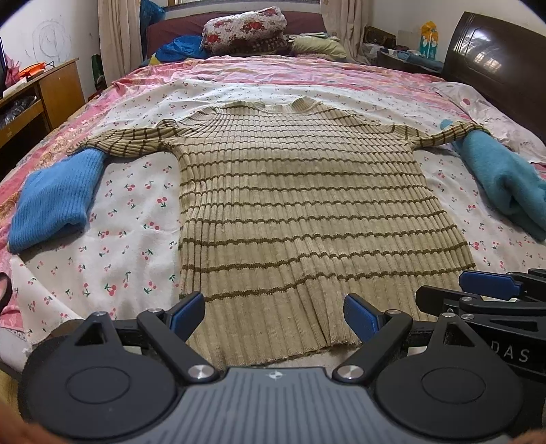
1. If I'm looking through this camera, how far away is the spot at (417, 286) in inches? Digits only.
8.5
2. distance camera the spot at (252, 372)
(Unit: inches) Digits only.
2.4
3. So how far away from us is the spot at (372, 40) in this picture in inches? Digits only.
61.1
